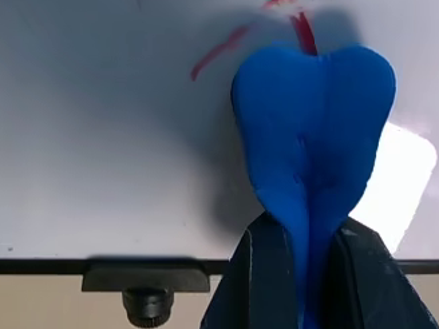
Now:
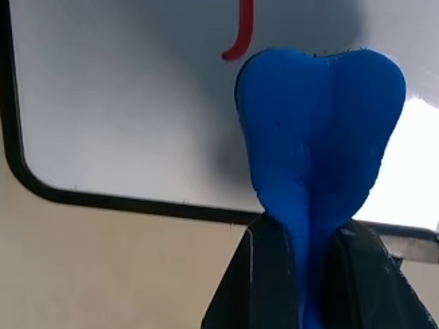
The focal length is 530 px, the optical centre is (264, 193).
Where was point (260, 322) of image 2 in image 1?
on the gripper
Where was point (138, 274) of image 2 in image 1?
out of view
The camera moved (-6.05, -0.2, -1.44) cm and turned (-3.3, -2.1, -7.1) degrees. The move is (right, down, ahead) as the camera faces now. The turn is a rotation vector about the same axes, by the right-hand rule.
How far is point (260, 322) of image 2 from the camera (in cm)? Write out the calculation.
In image 1: it moves with the camera, so can't triangulate
Depth ≈ 8.6 cm
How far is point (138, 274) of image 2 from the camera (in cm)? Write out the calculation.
In image 1: out of view, so can't triangulate
Depth ≈ 18.3 cm
